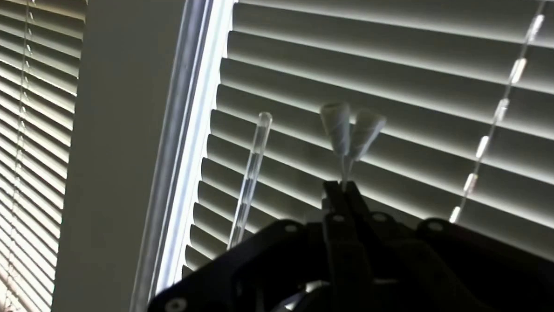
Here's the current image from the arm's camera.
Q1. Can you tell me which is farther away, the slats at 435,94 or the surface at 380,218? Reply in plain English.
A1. Given the slats at 435,94 and the surface at 380,218, the farther one from the lens is the slats at 435,94.

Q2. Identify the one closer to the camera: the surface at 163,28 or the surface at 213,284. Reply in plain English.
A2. Depth-wise, of the surface at 163,28 and the surface at 213,284, the nearer is the surface at 213,284.

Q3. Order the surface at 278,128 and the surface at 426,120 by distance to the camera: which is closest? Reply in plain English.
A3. Between the surface at 278,128 and the surface at 426,120, the one that comes first in depth is the surface at 426,120.

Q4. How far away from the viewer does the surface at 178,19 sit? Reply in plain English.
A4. From the viewpoint of this photo, the surface at 178,19 is 25.3 centimetres away.

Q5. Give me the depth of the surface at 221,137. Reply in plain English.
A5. The surface at 221,137 has a depth from the camera of 27.3 centimetres.

